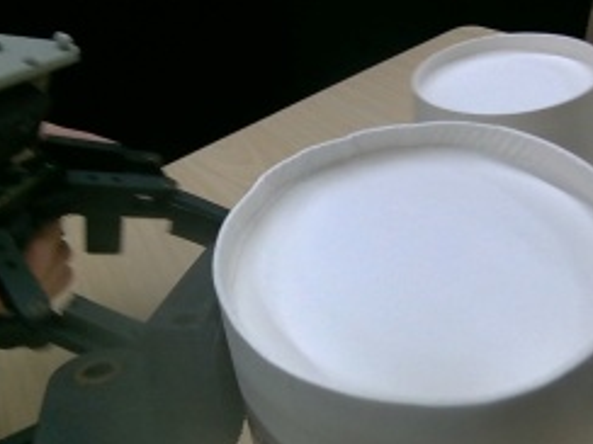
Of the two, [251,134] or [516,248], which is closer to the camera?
[516,248]

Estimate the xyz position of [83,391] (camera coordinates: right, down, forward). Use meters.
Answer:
(-0.025, 0.020, 0.065)

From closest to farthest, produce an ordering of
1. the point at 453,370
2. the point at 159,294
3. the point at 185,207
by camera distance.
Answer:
the point at 453,370 → the point at 185,207 → the point at 159,294

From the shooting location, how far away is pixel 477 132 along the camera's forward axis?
92 mm

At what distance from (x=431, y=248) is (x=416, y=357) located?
0.77 inches

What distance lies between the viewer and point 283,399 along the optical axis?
0.064 metres

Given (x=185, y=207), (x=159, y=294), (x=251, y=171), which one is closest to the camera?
(x=185, y=207)

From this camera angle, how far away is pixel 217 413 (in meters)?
0.077

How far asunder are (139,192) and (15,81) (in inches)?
2.65

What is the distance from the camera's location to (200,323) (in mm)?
74

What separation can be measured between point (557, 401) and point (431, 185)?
4.3cm

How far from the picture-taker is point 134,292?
1.327 ft

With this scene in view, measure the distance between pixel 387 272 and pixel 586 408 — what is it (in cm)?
3.2

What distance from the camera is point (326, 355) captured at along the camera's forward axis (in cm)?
6.7

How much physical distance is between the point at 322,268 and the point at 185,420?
2.9 centimetres

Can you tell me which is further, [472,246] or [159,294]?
[159,294]

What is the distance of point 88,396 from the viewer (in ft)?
0.210

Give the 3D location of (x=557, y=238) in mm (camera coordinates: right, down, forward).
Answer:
(40, 3, 75)

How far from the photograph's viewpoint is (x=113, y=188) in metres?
0.255

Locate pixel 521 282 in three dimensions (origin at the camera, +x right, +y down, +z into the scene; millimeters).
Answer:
(32, 9, 71)

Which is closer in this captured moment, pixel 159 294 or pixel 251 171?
pixel 159 294

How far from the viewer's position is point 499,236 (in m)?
0.078
